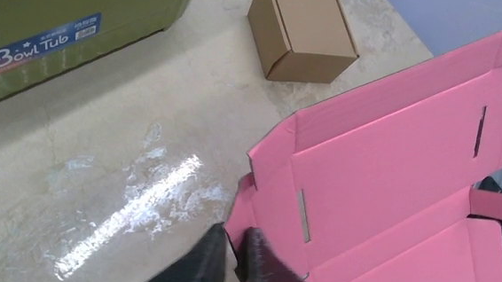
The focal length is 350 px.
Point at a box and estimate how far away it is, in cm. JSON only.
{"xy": [305, 43], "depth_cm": 40.7}
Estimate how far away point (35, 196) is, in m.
0.288
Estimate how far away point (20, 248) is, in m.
0.272
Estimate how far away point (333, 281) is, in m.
0.197
